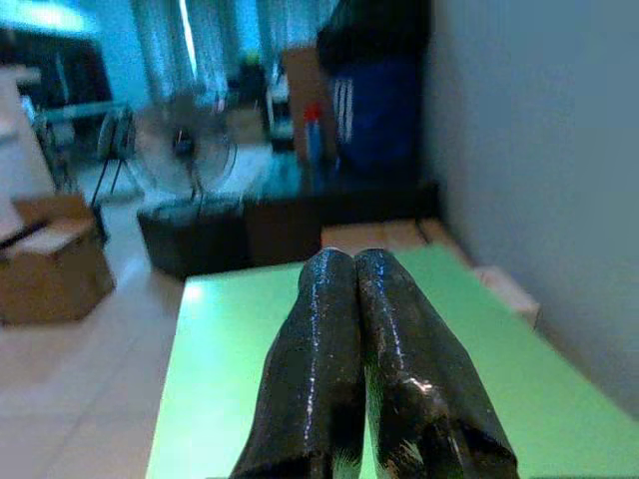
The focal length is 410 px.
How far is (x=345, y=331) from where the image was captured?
0.067 m

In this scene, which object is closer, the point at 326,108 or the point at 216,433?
the point at 216,433

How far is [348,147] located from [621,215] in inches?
32.07

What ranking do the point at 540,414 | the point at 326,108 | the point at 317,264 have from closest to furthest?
1. the point at 317,264
2. the point at 540,414
3. the point at 326,108

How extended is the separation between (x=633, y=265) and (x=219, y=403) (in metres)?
0.446

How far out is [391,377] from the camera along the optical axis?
60mm

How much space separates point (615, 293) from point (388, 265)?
18.44 inches

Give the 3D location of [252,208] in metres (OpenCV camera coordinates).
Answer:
(-0.162, -0.065, 0.984)

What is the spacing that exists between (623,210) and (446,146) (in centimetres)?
54.9

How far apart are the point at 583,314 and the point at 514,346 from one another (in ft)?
0.335

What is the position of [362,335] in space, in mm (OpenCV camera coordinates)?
(8, 18, 72)

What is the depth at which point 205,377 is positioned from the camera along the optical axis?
0.452m

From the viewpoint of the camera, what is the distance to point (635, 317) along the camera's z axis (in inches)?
15.96

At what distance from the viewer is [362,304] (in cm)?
7.6

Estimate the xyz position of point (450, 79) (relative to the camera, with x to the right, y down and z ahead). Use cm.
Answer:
(28.8, -33.9, 87.6)

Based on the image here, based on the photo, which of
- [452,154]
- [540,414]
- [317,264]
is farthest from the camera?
[452,154]

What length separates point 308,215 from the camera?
38.98 inches

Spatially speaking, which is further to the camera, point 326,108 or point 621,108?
point 326,108

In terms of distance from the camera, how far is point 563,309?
1.734ft

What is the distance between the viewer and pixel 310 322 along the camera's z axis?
0.067 m

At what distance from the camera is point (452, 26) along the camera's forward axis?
84.6 centimetres

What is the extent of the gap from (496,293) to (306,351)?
575mm
